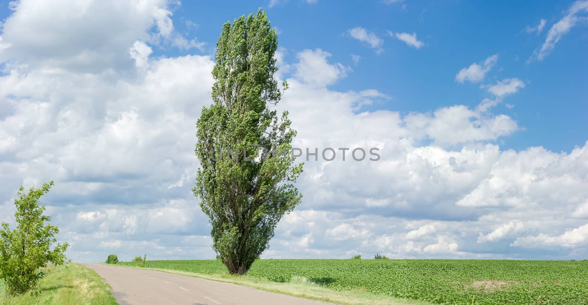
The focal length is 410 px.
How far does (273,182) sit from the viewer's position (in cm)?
3122

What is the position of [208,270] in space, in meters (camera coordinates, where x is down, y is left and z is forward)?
(16.11, 11.65, 55.84)

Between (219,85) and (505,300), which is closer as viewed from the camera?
(505,300)

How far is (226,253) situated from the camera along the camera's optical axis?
31578 millimetres

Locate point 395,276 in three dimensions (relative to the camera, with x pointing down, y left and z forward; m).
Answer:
(11.97, -9.84, 39.53)

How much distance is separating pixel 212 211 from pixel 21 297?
15.1 metres

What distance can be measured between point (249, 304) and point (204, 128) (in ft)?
67.7

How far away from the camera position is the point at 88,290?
20.0m

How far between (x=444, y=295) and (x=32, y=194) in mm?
23744

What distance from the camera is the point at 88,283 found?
79.7 ft

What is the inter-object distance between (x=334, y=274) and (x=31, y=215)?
30.8 meters

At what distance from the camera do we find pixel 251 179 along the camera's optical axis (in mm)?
31953

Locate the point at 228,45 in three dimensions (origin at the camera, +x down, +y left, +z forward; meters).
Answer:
(-8.96, 5.51, 34.38)

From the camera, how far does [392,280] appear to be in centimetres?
3556

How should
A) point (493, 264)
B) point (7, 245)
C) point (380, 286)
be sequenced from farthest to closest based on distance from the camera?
point (493, 264) → point (380, 286) → point (7, 245)

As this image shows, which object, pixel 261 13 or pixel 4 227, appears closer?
pixel 4 227

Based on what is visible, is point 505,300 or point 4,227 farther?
point 505,300

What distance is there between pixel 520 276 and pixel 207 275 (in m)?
30.4

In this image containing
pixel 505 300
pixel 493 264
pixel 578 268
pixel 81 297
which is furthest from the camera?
pixel 493 264

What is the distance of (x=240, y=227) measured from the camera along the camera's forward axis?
31906 mm

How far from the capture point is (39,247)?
20250 millimetres

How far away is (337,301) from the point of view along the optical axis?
17516 millimetres

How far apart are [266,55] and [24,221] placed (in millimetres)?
20382
